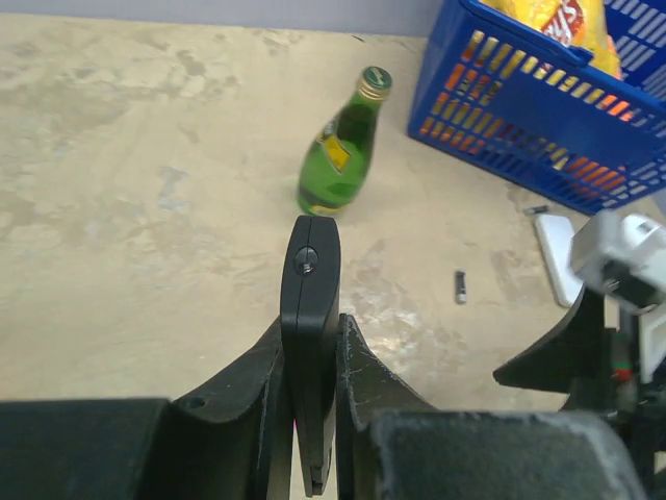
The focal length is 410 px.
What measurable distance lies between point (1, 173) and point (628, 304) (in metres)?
0.515

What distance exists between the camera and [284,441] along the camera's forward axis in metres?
0.098

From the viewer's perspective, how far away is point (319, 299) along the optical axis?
91mm

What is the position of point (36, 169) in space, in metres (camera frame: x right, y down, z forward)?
(-0.302, -0.084, 0.400)

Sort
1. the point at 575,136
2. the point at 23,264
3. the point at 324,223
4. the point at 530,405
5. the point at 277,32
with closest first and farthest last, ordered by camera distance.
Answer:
1. the point at 324,223
2. the point at 23,264
3. the point at 530,405
4. the point at 575,136
5. the point at 277,32

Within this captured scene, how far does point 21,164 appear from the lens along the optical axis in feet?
1.304

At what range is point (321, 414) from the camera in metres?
0.120

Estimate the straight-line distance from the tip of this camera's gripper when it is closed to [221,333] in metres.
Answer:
0.263

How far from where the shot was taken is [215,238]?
424 millimetres

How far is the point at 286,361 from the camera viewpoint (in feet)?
0.316

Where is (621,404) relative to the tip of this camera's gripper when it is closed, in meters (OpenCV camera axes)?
(0.144, 0.048, 0.045)

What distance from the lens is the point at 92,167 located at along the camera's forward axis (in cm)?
41.8

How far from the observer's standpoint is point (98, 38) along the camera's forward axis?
493 millimetres

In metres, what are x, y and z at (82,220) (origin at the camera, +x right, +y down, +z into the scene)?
(-0.250, -0.032, 0.391)

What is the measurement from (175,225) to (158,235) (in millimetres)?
20

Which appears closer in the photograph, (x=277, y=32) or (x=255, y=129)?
(x=255, y=129)

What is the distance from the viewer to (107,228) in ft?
1.296

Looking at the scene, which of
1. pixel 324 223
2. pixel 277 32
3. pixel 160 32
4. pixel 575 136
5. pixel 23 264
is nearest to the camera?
pixel 324 223

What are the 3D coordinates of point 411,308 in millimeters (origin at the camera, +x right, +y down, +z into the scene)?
(81, 62, 455)

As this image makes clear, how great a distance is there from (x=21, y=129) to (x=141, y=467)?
510 millimetres

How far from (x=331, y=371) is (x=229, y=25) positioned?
600mm

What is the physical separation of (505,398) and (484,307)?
0.104 m

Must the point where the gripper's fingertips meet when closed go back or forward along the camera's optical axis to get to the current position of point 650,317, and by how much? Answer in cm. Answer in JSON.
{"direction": "forward", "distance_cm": 4.3}

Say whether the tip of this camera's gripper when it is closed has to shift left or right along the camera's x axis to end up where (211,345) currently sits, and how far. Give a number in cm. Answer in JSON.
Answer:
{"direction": "left", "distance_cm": 11.1}

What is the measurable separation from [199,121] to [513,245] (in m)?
0.431

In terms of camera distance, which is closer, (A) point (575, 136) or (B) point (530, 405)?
(B) point (530, 405)

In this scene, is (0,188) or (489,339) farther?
(489,339)
